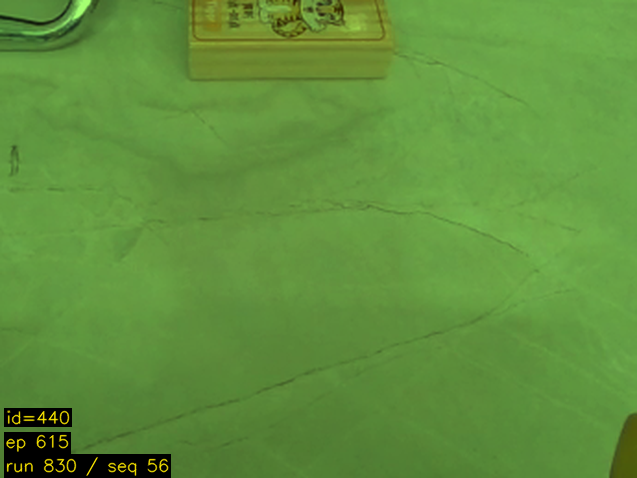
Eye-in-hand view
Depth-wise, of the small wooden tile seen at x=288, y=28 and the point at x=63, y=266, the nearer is the point at x=63, y=266.
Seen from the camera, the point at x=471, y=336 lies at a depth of 17.4 cm.
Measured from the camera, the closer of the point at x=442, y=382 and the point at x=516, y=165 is the point at x=442, y=382.
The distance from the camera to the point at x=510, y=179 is 20.3 cm.
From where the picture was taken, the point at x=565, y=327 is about 17.9 cm away.
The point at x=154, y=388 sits 15.7 cm from the camera.
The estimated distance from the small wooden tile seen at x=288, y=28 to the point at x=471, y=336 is 10.1 cm.
